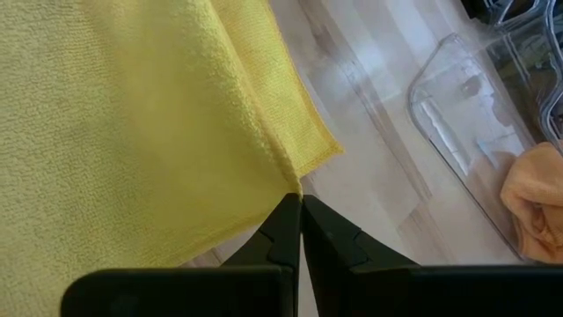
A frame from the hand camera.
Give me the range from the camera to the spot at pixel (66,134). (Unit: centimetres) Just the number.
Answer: 13.1
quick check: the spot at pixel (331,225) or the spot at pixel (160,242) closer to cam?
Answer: spot at pixel (331,225)
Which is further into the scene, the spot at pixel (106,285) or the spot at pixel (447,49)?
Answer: spot at pixel (447,49)
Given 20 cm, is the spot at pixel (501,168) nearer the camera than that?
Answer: No
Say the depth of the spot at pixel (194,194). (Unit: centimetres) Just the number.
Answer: 15.0
